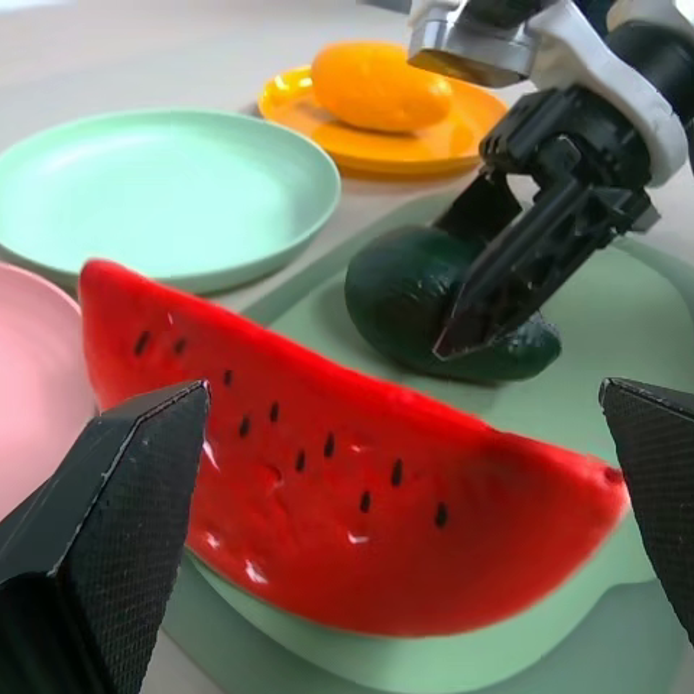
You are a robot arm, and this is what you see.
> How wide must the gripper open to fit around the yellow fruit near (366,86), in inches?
2.3
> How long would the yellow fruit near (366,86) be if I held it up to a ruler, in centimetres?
9.9
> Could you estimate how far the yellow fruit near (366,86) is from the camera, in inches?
15.6
